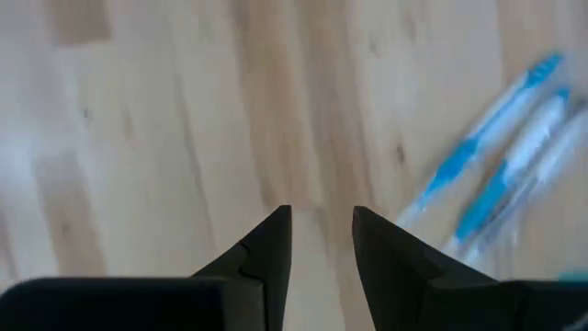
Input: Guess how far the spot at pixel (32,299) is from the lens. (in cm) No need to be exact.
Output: 4 cm
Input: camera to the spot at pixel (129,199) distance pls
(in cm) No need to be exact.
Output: 23 cm
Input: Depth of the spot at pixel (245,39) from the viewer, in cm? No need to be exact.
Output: 21 cm
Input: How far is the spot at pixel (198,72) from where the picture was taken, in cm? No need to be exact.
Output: 21 cm
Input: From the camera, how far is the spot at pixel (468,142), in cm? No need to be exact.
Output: 20 cm
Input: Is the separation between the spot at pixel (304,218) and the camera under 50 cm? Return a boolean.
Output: true
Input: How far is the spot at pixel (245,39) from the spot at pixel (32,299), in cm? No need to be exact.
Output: 20 cm
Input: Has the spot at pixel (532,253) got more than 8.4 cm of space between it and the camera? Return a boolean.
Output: true
